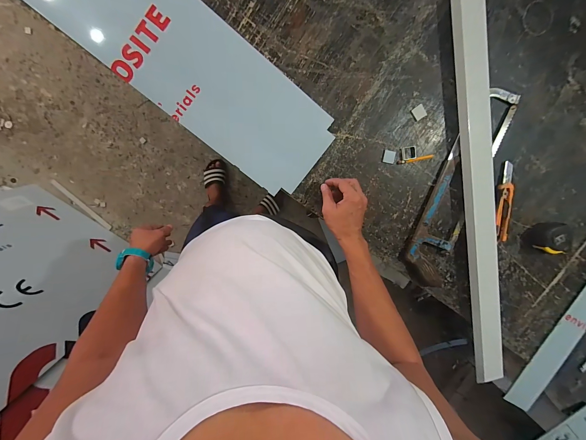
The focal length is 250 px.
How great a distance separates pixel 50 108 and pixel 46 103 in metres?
0.028

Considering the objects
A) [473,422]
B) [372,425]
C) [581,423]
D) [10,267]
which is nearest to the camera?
[372,425]

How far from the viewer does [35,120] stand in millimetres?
1249

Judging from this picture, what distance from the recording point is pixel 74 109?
1.255 metres

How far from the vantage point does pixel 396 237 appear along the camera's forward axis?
0.582m

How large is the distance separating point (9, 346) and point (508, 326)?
1527 mm

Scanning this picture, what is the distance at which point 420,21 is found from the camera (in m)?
0.518

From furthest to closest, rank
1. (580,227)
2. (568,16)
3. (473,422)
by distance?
(473,422) → (580,227) → (568,16)

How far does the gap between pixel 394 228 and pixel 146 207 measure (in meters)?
1.264

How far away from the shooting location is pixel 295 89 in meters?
0.521

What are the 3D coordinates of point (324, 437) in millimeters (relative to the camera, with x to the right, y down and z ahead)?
(21, 146, 171)

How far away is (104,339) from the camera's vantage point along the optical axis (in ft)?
1.240

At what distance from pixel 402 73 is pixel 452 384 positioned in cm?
190.3

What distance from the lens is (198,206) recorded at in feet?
4.471

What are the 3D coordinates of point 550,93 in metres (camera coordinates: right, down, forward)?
(0.570, -0.280, 0.561)

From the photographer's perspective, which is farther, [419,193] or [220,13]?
[419,193]

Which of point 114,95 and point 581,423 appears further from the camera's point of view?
point 114,95

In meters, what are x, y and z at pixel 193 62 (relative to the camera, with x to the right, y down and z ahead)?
(-0.191, -0.302, 0.485)

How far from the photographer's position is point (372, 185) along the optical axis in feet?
1.845

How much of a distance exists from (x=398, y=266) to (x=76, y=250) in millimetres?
1352

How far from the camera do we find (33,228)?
1117 mm

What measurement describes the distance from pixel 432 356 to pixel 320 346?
1811mm

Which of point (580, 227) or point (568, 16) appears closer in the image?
point (568, 16)
